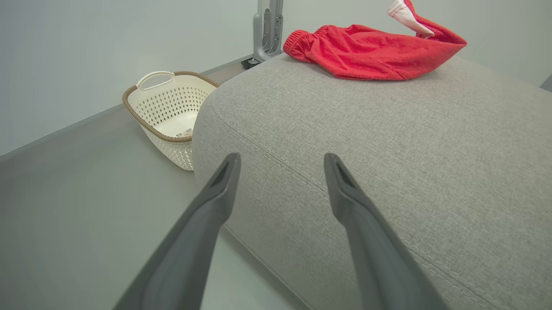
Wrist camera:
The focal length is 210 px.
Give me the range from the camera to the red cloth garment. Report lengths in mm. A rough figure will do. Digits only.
319

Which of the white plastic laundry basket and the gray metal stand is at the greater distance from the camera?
gray metal stand

